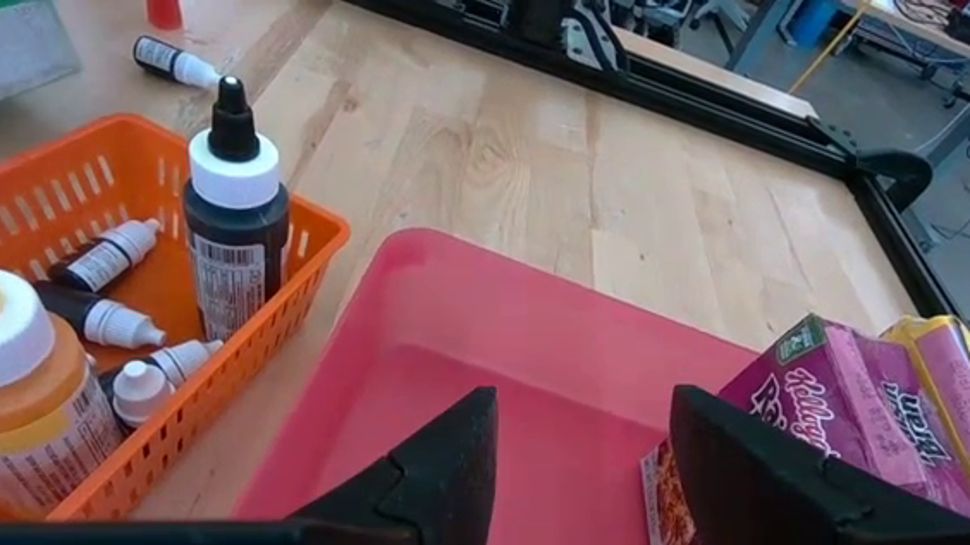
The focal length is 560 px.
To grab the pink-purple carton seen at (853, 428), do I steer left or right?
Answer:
right
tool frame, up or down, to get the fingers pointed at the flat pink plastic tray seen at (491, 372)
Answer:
down
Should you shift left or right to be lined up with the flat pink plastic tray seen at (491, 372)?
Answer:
left
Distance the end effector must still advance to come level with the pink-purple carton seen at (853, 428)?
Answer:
4.7 cm
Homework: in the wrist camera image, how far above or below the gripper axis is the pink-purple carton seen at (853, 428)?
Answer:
down 3.5 cm
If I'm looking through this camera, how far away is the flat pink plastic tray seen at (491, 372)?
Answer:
28.3 cm
